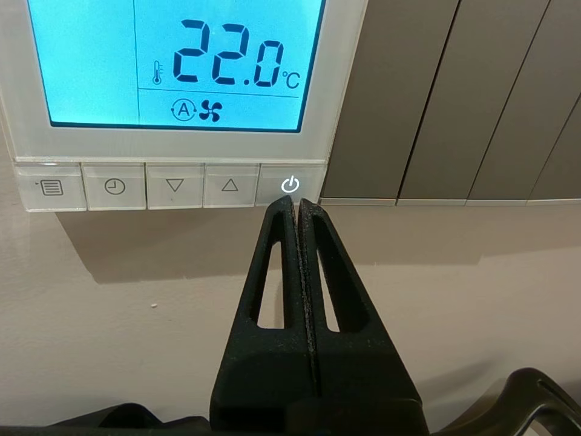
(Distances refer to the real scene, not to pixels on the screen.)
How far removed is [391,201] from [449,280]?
0.290 ft

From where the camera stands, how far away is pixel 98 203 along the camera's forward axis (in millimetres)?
105

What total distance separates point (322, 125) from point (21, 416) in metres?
0.18

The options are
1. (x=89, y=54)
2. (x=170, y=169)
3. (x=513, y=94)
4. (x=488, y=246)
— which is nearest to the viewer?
(x=89, y=54)

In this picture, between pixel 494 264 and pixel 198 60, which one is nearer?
pixel 198 60

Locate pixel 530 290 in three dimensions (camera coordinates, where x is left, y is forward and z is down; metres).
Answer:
(-0.134, 0.228, 0.041)

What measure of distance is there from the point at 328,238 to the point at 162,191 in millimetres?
48

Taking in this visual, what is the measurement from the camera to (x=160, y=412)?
0.643 ft

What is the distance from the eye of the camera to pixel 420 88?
0.12 m

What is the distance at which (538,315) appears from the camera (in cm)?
24.7

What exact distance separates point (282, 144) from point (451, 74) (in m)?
0.05

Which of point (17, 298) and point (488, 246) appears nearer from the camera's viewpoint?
point (17, 298)

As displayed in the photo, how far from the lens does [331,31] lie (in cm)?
9.8

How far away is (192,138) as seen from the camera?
10.3cm

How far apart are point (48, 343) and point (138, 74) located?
12.0 cm

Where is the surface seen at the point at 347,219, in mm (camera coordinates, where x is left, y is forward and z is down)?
(-22, 158, 1)

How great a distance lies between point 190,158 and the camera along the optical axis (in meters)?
0.11

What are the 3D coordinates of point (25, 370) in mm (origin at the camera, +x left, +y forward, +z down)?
(110, 155, 64)

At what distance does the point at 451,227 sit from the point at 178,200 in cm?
12.3

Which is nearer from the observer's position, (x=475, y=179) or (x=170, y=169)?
(x=170, y=169)

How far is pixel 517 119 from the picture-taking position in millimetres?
134

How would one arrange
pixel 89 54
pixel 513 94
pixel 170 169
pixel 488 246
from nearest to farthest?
pixel 89 54 < pixel 170 169 < pixel 513 94 < pixel 488 246

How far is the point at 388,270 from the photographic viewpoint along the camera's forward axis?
184 millimetres
